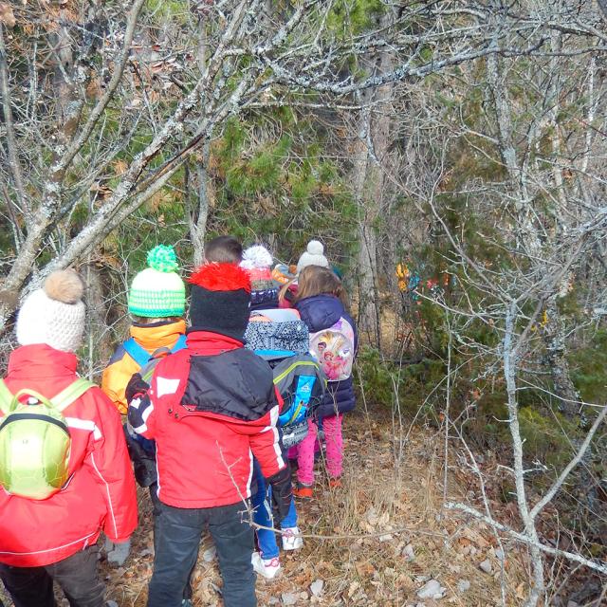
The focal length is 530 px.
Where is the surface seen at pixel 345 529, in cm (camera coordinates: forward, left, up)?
(367, -29, -158)

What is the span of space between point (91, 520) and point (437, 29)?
16.7 ft

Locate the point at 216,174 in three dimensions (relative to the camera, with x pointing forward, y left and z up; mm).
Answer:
(5316, 877, 1298)

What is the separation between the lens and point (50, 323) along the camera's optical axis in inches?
87.6

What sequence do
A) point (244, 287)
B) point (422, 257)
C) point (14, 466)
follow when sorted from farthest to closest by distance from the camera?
point (422, 257) > point (244, 287) > point (14, 466)

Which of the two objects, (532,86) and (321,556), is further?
(532,86)

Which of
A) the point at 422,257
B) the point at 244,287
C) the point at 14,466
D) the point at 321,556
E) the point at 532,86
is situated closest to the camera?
the point at 14,466

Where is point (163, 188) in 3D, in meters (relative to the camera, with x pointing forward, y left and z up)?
(5.21, 1.38, 1.14)

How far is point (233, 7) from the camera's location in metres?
3.25

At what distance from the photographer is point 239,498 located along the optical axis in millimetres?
2518

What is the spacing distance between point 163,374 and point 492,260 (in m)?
3.19

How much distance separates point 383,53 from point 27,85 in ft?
18.5

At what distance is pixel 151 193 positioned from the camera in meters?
2.17

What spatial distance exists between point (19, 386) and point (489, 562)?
3191 mm

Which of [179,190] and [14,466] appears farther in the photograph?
[179,190]

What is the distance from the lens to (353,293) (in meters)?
8.79

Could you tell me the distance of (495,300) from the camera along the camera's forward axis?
4426 mm

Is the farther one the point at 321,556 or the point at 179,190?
the point at 179,190

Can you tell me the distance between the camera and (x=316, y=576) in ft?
11.1

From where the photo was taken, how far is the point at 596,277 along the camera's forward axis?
4.96 meters

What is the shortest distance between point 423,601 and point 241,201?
414 cm

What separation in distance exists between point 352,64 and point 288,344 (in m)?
4.90

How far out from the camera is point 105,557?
11.6 feet
